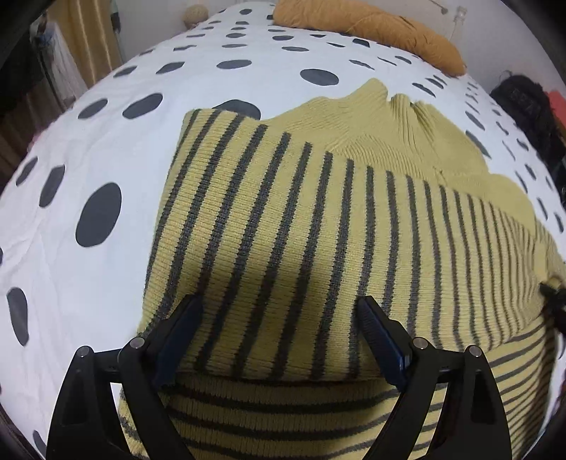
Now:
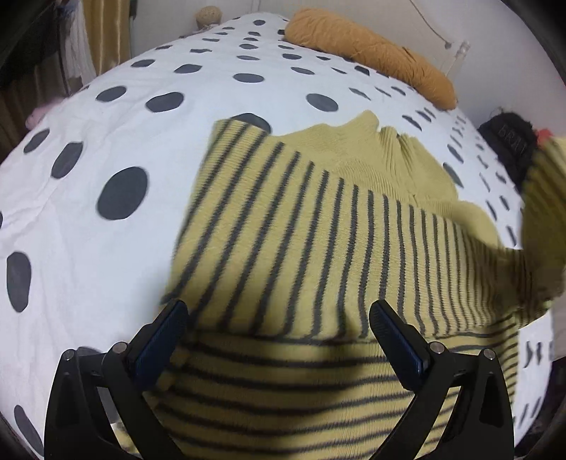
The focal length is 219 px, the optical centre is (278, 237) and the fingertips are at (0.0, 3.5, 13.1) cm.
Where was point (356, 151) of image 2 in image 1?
[365, 126]
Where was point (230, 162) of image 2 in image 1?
[202, 159]
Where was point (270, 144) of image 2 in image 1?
[248, 130]
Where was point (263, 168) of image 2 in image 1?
[243, 159]
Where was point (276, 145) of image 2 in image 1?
[256, 130]
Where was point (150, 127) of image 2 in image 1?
[126, 136]
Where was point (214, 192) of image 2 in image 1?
[186, 194]
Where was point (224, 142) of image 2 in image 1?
[192, 135]
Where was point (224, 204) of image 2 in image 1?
[199, 206]
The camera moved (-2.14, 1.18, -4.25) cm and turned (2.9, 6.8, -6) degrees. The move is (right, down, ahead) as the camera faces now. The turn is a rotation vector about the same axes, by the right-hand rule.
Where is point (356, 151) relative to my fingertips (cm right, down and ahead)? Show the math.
Match in image 1: (365, 126)
Lens distortion: too large to triangulate
Estimated depth ≈ 24.1 cm
Right of the camera ≈ 9.5 cm
Down from the camera ≈ -10.4 cm
Offset = (right, down, depth) - fingertips = (9.5, -10.4, 24.1) - (0.0, 3.5, 13.1) = (9.5, -13.9, 11.0) cm
Would closing now pinch that exact spot? no
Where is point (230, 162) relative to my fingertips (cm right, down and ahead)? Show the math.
Match in image 1: (202, 159)
Lens distortion: small
With the camera's turn undone = (202, 159) rotated by (-2.9, -6.8, 6) degrees = (182, 159)
Disparity in x = 182 - 230 = -48 px
Pixels from centre = 182 - 278 = -96 px
Depth = (focal length * move right - pixels from centre * move ahead) / disparity = (219 * (-2.14) - (-96) * (-4.25)) / (-48) = (-468.66 - 408) / (-48) = -876.66 / (-48) = 18.3 cm
Right of the camera ≈ -4.2 cm
Down from the camera ≈ -6.6 cm
Offset = (right, down, depth) - fingertips = (-4.2, -6.6, 18.3) - (0.0, 3.5, 13.1) = (-4.2, -10.1, 5.2) cm
Would closing now pinch that exact spot? no
